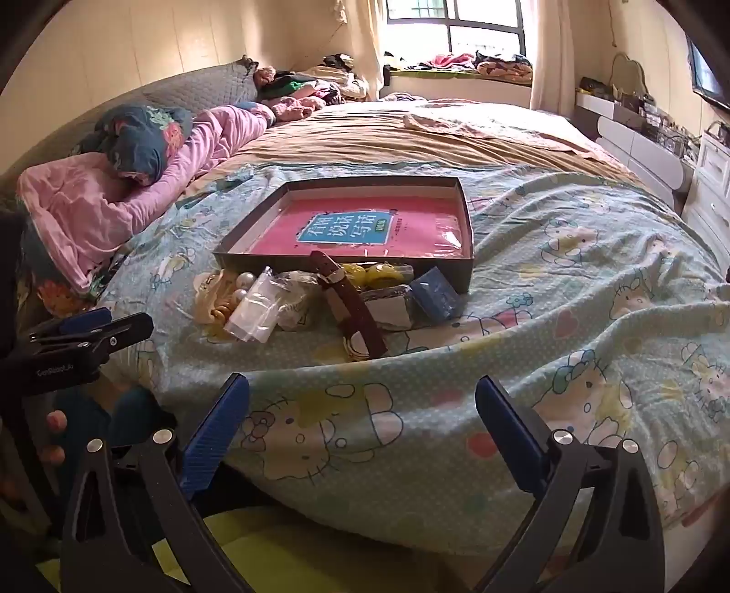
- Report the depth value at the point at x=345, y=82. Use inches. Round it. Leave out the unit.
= 73
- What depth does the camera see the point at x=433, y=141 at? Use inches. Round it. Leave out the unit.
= 26
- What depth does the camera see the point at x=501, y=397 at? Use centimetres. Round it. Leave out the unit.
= 9
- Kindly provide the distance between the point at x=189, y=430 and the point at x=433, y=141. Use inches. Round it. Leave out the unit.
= 32
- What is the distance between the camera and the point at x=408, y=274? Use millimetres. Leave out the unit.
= 242
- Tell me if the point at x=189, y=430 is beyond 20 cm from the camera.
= No
